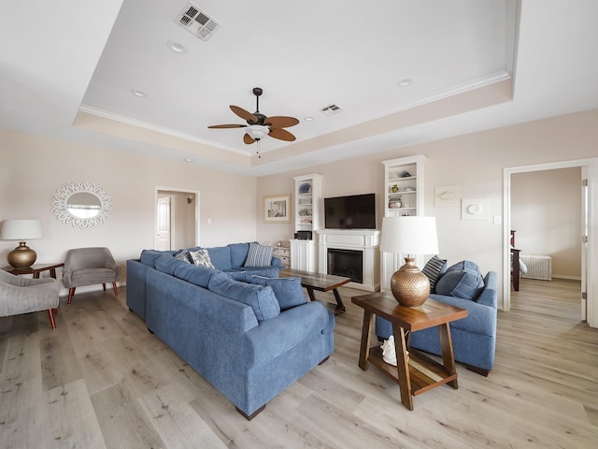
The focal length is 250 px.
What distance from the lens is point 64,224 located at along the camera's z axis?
4051 millimetres

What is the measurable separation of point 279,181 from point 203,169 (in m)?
1.87

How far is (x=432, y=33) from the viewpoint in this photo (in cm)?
220

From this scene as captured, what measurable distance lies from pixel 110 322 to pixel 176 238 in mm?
4274

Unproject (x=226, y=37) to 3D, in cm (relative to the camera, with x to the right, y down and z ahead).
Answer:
(-66, -169, 225)

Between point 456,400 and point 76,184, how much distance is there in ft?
18.7

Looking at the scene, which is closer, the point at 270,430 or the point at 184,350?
the point at 270,430

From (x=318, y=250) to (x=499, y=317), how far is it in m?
3.18

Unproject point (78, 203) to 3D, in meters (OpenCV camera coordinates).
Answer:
(-3.71, -0.35, 4.16)

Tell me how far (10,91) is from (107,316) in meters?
2.67

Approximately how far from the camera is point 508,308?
3438 mm

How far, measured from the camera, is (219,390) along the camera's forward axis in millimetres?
1771

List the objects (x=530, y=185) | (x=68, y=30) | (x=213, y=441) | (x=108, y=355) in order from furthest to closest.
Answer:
(x=530, y=185)
(x=108, y=355)
(x=68, y=30)
(x=213, y=441)

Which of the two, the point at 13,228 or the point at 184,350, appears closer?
the point at 184,350

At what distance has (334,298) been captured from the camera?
391 centimetres

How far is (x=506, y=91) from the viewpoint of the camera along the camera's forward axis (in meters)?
2.75

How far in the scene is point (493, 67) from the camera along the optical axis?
8.75 ft

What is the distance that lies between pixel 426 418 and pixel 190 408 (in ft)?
5.01

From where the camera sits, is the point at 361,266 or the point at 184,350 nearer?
the point at 184,350

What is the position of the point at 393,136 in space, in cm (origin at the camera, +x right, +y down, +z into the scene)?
(146, -136, 381)

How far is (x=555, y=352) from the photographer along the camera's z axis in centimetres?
234

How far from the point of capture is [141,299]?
297 centimetres

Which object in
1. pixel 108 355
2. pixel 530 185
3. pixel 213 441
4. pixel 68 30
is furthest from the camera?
pixel 530 185
